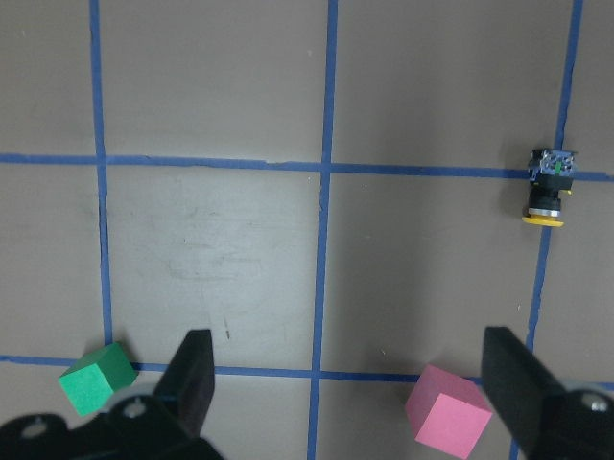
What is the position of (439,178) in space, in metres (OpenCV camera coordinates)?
(0.130, -0.052, 0.469)

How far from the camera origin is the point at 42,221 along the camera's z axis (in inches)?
19.15

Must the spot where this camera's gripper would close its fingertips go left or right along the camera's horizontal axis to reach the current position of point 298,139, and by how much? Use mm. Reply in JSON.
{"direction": "left", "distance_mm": 28}

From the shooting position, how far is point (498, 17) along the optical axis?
438 mm

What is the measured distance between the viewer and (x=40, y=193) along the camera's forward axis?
1.575ft

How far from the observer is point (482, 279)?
490mm

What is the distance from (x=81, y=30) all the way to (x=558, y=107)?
0.487 meters

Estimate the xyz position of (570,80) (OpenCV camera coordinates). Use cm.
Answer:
(25.6, -14.8, 44.8)

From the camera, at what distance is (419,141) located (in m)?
0.462

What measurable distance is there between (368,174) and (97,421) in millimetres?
397

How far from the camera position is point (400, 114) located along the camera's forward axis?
17.98 inches

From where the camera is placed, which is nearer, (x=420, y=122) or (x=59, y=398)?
(x=420, y=122)

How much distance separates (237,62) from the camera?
17.72 inches

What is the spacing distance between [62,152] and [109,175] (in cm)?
5.4

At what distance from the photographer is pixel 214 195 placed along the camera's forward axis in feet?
1.564

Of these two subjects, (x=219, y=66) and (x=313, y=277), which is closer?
(x=219, y=66)

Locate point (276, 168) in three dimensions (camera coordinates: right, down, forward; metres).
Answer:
(-0.040, -0.063, 0.470)

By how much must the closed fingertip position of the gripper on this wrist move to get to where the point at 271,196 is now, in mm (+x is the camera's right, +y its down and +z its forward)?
(-57, -72, 317)

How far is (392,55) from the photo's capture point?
1.462 feet

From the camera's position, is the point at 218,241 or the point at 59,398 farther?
the point at 59,398

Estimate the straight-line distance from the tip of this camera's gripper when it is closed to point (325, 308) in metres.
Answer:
0.343

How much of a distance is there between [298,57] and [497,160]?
0.229 metres

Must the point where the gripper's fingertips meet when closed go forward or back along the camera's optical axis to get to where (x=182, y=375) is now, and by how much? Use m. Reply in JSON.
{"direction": "back", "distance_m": 0.044}

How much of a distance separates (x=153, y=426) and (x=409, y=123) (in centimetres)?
41.6

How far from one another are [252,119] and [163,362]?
0.965 feet
